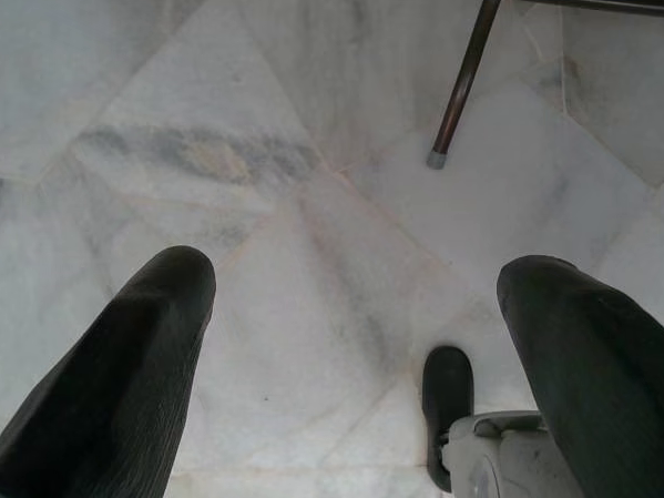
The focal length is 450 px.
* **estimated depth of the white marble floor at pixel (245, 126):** 69cm
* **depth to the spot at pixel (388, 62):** 69cm
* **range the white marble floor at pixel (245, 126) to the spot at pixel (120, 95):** 21cm
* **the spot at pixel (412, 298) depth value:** 65cm
